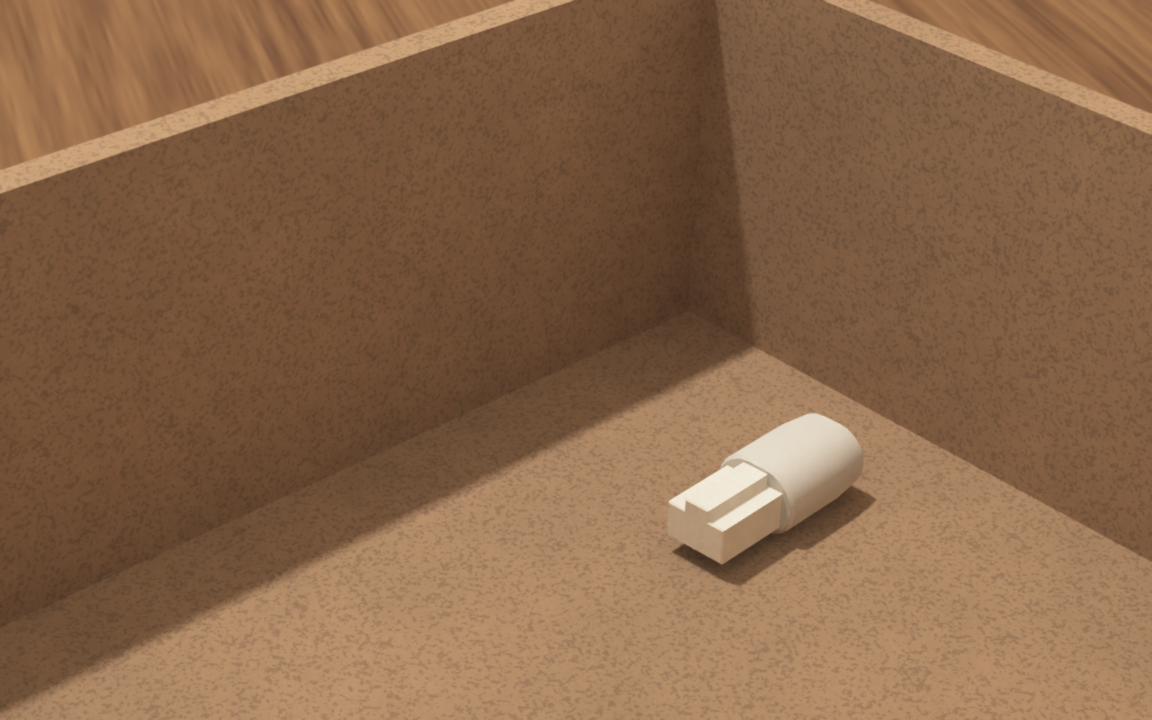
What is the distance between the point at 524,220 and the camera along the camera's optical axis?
1.354 ft

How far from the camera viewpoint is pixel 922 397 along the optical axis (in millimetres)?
417

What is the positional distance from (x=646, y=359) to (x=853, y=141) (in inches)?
2.35

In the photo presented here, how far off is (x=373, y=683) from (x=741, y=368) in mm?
111

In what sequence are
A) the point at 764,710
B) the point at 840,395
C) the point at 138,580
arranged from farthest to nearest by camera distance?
the point at 840,395, the point at 138,580, the point at 764,710

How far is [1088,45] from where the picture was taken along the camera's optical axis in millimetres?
578

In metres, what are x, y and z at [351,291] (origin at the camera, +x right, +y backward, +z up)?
(-0.037, -0.390, 0.011)

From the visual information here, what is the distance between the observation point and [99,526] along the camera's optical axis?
1.223 ft

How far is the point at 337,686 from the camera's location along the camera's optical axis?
35.7 cm

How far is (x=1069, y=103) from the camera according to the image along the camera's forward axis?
371 mm

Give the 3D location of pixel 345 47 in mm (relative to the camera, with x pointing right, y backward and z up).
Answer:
(-54, -564, 74)

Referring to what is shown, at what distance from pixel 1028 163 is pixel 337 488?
0.125m

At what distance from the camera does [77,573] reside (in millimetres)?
374

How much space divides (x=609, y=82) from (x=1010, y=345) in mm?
82

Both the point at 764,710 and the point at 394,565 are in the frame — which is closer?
the point at 764,710

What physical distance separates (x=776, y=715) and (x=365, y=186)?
4.18 inches

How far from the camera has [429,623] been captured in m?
0.371

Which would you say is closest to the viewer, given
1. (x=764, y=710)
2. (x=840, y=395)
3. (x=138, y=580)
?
(x=764, y=710)

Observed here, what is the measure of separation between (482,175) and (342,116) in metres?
0.035

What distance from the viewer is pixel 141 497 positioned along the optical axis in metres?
0.376

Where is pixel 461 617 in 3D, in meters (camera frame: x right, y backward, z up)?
(-0.018, -0.372, -0.040)
